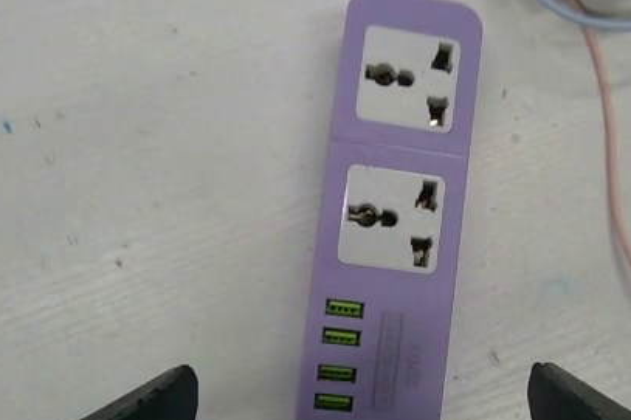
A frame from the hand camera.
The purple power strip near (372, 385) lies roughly 5.2cm from the fingertips.
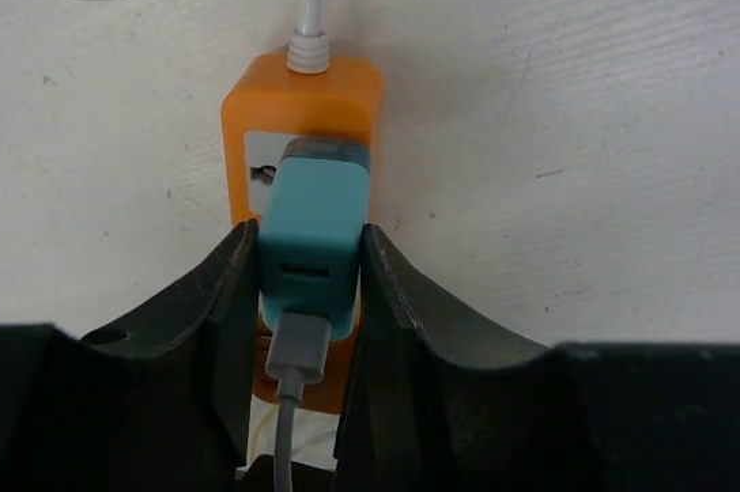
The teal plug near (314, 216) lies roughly 1.2cm from the fingertips.
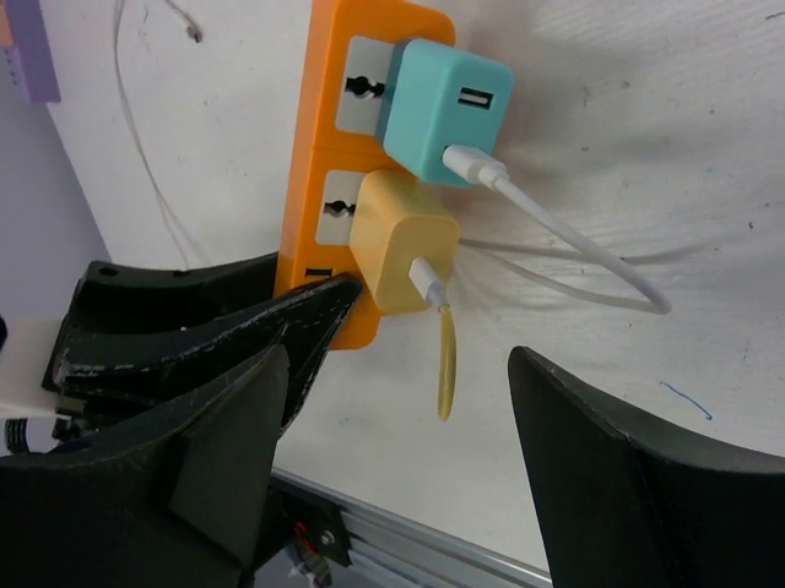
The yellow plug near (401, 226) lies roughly 4.8cm from the fingertips.
